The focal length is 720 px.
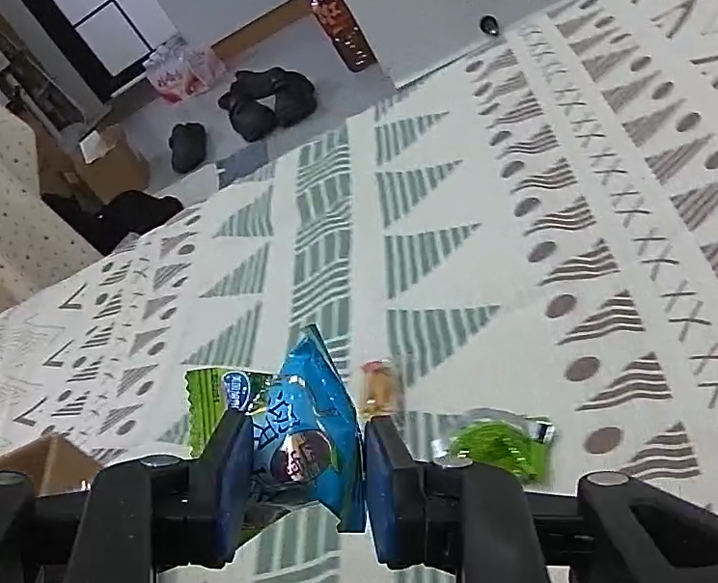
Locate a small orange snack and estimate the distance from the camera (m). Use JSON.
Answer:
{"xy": [382, 390], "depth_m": 0.380}

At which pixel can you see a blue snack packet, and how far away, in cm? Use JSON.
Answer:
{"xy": [310, 441], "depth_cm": 12.5}

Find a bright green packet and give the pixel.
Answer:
(498, 446)

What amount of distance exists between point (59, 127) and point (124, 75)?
1.371 feet

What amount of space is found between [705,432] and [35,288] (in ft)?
3.165

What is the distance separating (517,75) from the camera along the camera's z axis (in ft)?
1.818

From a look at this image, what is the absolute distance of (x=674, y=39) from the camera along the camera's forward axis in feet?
1.523

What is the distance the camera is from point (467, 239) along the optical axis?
455 mm

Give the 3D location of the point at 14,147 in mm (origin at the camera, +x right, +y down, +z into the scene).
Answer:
(-558, -232, 1059)

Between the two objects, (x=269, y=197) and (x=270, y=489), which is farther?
(x=269, y=197)

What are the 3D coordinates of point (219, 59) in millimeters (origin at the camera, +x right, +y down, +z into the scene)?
(-517, -869, 2566)

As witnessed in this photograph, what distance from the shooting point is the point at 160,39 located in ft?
10.225

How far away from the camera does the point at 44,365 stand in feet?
2.242

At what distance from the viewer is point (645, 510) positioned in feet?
0.277

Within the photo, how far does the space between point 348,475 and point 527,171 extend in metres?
0.374

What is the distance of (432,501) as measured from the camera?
0.099 m

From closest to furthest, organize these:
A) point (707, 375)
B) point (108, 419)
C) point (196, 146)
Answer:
point (707, 375) < point (108, 419) < point (196, 146)

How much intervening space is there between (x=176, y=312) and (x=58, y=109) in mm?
2998

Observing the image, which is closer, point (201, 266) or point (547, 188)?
point (547, 188)

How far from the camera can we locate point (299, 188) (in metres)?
0.629
